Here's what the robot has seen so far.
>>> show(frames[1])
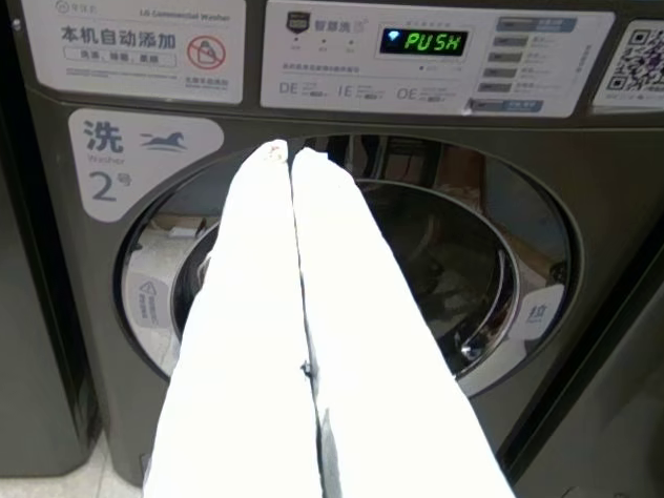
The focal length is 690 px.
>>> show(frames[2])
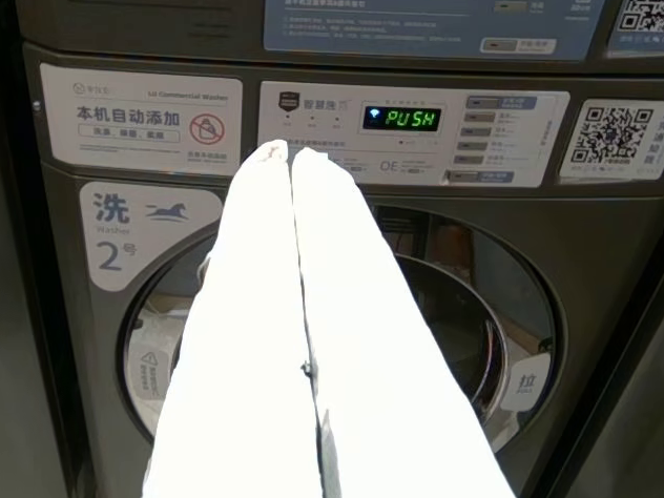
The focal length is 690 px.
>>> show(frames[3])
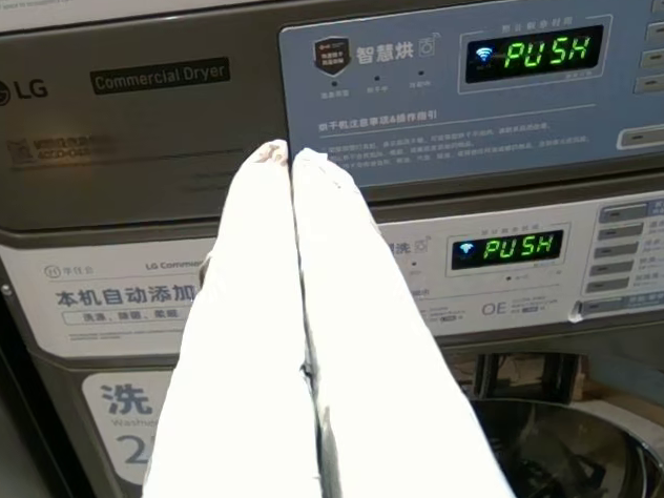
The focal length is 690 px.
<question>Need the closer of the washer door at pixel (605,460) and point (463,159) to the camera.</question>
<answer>Looks like point (463,159).</answer>
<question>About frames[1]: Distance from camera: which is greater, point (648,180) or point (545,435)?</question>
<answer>Point (545,435) lies farther out.</answer>
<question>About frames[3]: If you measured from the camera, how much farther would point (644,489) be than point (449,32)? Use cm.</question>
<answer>Roughly 32.7 centimeters farther from the camera.</answer>
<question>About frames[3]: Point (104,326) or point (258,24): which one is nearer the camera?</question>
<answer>Looks like point (258,24).</answer>
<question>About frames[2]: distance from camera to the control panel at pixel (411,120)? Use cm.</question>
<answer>It's about 64.9 centimeters away.</answer>
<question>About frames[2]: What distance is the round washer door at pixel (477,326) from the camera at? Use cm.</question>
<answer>Depth: 85.2 centimeters.</answer>
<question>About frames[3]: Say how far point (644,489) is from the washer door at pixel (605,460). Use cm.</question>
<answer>Straight line: 6.5 centimeters.</answer>
